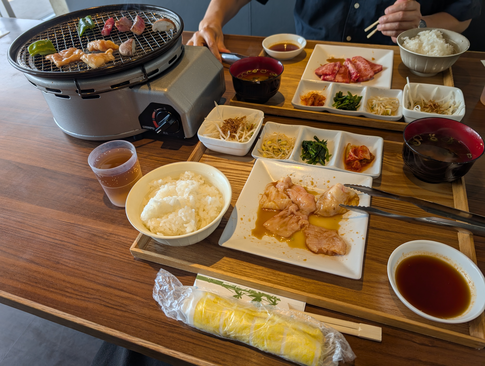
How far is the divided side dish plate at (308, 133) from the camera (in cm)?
59.4
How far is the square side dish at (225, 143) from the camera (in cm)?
63.9
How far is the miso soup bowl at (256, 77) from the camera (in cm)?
72.8
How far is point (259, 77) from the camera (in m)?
0.693
